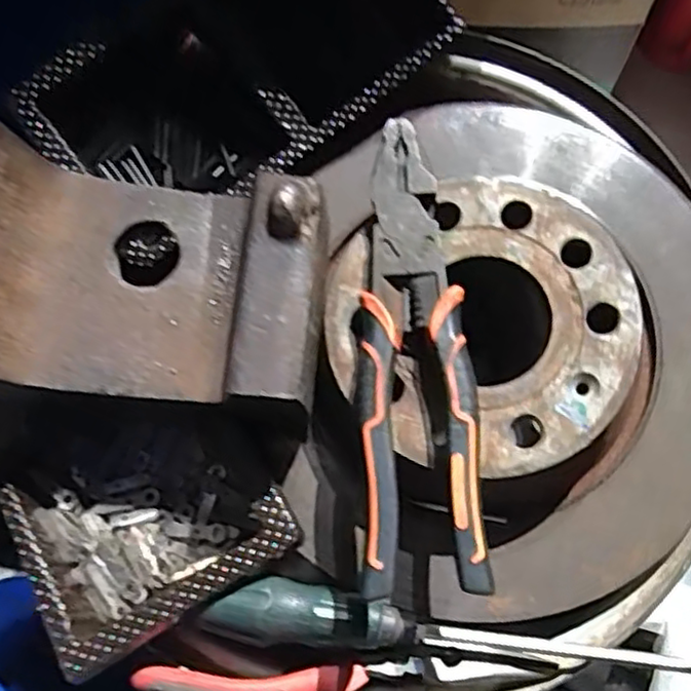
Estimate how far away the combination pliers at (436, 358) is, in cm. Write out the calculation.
Opposite edges: (378, 148), (390, 587)
Real span parallel to the image plane ~ 19.6 cm
Span in pixels = sqrt((390 - 378)**2 + (587 - 148)**2) = 439 px
Focal length ~ 690 px
Depth = focal length * real span / span in pixels = 690 * 19.6 / 439 = 30.8 cm
